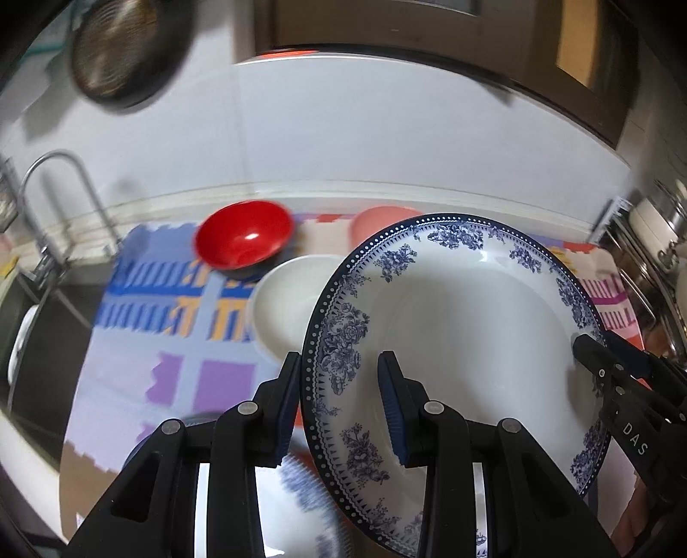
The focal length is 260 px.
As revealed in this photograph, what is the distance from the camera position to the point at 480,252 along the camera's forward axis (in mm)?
166

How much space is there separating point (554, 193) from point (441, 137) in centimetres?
25.9

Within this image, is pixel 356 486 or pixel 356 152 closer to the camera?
pixel 356 486

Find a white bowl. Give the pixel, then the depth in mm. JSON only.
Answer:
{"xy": [287, 300], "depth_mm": 267}

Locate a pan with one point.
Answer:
(124, 47)

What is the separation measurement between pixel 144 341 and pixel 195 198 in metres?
0.232

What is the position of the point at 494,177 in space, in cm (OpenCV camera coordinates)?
(24.1, -17.9, 33.5)

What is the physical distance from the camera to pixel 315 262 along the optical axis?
0.268 m

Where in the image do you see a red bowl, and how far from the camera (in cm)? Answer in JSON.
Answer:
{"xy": [244, 234], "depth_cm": 32.0}

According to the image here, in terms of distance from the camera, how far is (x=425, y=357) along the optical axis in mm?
139

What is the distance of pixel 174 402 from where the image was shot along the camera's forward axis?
8.38 inches

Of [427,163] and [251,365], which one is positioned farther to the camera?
[427,163]

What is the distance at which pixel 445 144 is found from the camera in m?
0.302

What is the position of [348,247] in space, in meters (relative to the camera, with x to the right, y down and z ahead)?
(0.011, -0.058, 0.345)

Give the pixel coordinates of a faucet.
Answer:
[49, 262]

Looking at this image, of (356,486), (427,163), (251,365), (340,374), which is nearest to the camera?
(356,486)

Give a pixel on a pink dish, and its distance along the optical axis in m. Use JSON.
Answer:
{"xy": [382, 219], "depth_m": 0.329}

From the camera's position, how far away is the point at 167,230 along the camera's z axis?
356 millimetres

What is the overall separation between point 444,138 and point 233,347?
0.369 meters

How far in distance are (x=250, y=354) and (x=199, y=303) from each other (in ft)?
0.329

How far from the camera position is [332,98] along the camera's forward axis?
257 mm

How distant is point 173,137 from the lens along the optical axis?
0.271 m
